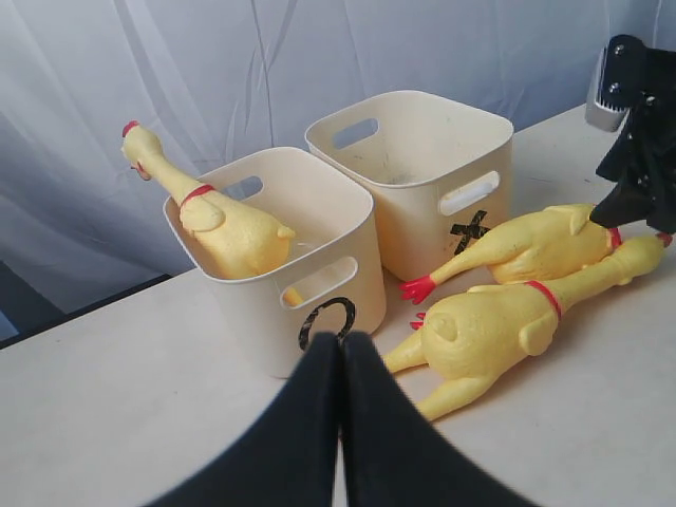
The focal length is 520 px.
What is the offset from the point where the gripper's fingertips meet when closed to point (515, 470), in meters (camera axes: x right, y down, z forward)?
(0.138, 0.155, 0.289)

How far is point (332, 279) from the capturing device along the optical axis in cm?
58.4

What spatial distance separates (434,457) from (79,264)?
1023 mm

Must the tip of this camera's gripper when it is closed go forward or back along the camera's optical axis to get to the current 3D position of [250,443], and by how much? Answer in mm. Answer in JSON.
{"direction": "back", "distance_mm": 46}

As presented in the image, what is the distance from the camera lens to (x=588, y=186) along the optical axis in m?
0.685

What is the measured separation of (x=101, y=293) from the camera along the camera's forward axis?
40.61 inches

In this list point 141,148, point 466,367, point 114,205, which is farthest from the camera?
point 114,205

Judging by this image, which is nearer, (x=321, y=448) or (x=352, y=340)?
(x=321, y=448)

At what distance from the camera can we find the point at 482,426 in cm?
44.4

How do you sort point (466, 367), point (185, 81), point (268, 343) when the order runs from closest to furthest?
point (466, 367) → point (268, 343) → point (185, 81)

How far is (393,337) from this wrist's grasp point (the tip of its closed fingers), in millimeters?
439

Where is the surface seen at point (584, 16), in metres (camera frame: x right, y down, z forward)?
(0.437, -0.378, 0.928)

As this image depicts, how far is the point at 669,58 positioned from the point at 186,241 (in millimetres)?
459

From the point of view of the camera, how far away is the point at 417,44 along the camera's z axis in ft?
2.794

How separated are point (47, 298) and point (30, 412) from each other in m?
0.460

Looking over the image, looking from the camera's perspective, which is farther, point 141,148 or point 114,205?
point 114,205

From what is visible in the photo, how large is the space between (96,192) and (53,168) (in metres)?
0.068

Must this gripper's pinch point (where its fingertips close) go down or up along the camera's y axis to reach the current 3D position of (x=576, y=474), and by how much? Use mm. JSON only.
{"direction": "down", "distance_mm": 152}

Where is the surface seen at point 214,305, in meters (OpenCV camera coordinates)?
(-0.155, 0.096, 0.661)

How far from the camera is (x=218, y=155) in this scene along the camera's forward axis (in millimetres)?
836

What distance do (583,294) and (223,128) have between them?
1.863ft

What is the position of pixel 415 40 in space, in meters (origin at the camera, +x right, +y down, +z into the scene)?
(0.127, -0.307, 0.846)

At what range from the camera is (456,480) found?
0.064 m

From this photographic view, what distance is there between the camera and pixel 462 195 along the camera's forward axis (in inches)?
21.70

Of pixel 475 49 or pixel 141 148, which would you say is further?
pixel 475 49

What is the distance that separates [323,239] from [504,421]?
1.033 ft

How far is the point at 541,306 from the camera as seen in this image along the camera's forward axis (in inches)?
18.03
